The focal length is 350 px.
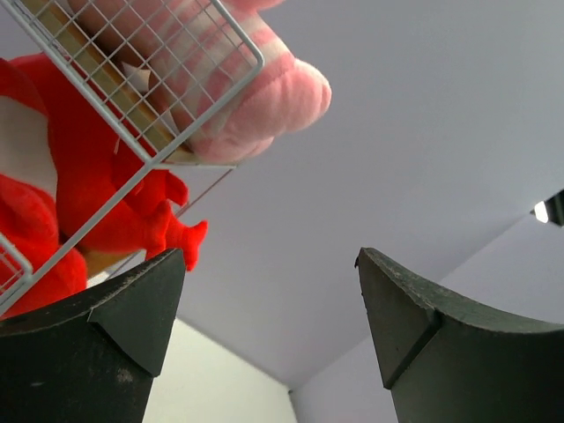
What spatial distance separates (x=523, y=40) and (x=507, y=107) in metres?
0.140

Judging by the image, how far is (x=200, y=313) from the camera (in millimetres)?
893

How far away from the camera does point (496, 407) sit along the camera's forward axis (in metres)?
0.061

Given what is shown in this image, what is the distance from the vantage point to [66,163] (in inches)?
11.28

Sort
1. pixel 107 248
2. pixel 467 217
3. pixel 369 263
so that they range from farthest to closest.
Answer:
pixel 467 217
pixel 107 248
pixel 369 263

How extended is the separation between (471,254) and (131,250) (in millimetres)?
987

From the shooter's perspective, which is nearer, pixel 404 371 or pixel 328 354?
pixel 404 371

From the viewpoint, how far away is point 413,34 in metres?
0.680

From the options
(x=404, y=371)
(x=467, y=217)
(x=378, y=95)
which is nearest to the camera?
(x=404, y=371)

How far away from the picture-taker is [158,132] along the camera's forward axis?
0.173 meters

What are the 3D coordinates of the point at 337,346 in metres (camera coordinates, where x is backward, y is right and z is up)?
(-1.085, 0.169, -0.411)

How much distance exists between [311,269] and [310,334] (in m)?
0.244

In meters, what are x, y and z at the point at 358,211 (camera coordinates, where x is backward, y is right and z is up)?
(-0.858, 0.183, 0.011)

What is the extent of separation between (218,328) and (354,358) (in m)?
0.454

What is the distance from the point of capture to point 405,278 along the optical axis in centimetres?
10.5

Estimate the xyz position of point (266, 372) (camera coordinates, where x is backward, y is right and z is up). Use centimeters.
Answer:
(-105.7, -5.5, -47.9)

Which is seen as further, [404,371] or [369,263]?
[369,263]

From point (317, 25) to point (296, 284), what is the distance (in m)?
0.608

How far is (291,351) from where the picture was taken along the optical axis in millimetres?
1044

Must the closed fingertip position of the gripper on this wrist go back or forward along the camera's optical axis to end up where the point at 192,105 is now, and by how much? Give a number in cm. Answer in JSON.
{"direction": "forward", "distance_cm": 2.2}

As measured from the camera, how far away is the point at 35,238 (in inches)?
7.54

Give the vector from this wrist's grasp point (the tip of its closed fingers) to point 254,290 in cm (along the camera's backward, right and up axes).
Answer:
(-75.1, -7.3, -17.6)

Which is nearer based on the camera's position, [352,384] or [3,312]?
[3,312]

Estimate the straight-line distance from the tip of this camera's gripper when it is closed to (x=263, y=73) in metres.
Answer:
0.089

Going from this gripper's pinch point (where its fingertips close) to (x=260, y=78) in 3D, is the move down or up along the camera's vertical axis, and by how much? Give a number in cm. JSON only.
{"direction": "up", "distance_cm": 8.4}

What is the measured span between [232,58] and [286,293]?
0.819m

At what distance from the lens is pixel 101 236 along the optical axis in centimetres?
30.3
